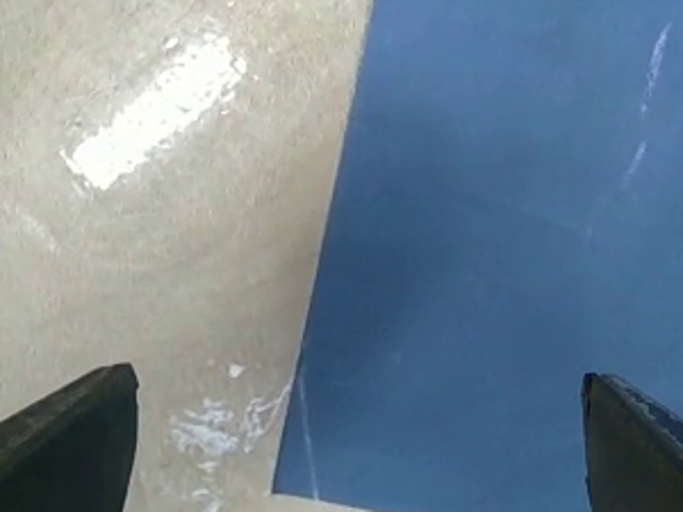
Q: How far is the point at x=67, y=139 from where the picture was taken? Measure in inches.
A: 8.5 in
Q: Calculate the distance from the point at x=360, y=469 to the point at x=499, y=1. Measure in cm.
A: 12.2 cm
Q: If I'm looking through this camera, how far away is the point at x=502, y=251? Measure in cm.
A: 21.7 cm
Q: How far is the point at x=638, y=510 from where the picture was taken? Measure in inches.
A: 4.5 in
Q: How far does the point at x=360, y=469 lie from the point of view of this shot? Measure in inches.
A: 9.1 in
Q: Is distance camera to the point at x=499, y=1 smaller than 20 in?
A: yes
